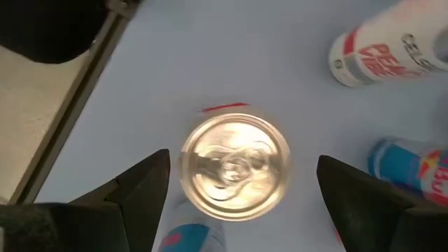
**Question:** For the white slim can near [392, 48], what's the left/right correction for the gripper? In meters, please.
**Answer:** 0.104 m to the right or so.

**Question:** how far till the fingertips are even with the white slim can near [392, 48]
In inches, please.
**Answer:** Roughly 2.8 in ahead of the tips.

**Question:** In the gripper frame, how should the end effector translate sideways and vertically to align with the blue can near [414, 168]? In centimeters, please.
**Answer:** Aligning the claw with the blue can near [414, 168] in the tool frame takes 15.5 cm to the right and 4.8 cm down.

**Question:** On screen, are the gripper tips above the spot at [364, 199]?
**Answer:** Yes.

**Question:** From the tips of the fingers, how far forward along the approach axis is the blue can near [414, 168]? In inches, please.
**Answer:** Around 3.1 in forward.

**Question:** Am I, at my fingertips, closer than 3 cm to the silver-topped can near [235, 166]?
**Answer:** yes

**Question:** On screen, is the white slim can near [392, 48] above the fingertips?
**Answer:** Yes.

